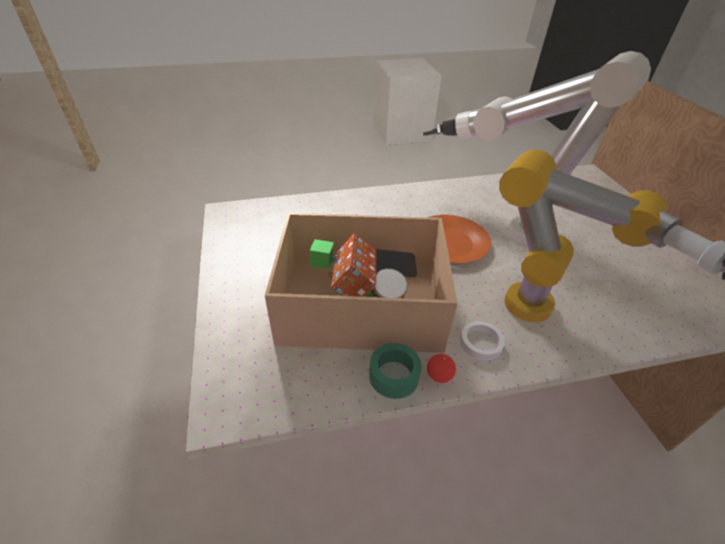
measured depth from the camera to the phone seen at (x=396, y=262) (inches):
42.6
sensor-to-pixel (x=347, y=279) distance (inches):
35.0
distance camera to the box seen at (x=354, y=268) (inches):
34.6
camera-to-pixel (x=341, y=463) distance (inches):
56.8
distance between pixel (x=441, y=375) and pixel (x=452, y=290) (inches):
7.2
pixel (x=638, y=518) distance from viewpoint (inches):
52.9
